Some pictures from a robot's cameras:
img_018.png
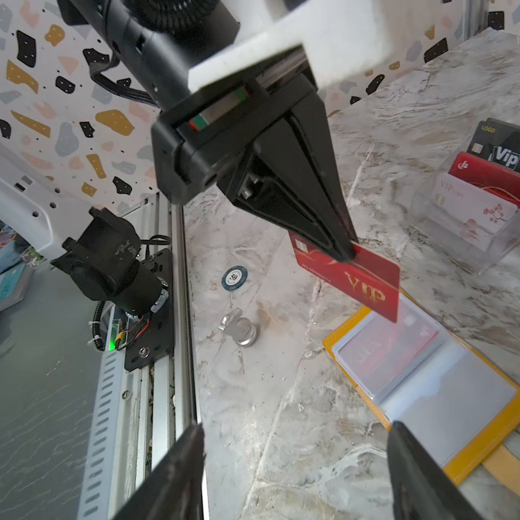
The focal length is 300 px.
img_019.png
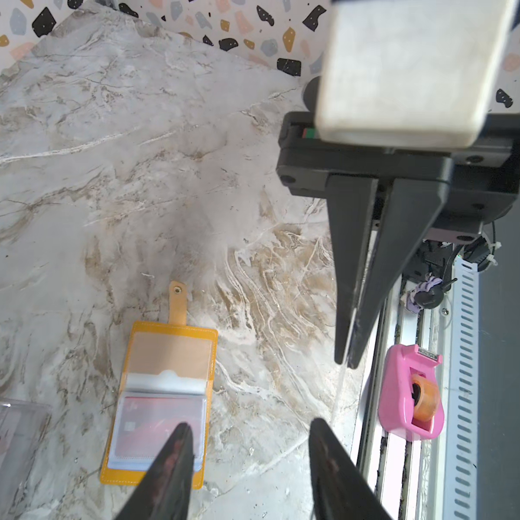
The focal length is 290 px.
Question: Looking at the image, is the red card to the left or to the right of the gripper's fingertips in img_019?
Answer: left

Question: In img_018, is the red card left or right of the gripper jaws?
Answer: right

